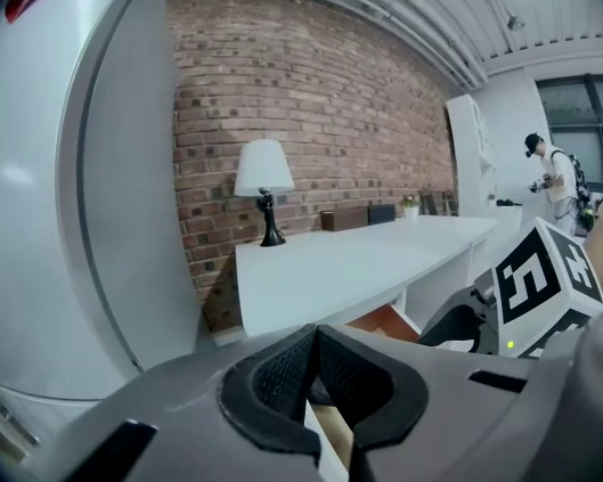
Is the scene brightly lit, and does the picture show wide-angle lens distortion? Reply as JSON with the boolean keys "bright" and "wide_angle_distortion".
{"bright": true, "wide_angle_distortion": true}

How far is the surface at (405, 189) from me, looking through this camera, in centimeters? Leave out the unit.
101.9

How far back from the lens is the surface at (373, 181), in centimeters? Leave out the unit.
90.6

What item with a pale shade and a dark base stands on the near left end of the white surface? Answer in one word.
Lamp

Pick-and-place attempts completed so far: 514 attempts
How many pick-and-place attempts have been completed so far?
So far, 514 attempts have been completed.

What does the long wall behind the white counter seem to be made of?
Reddish-brown brick

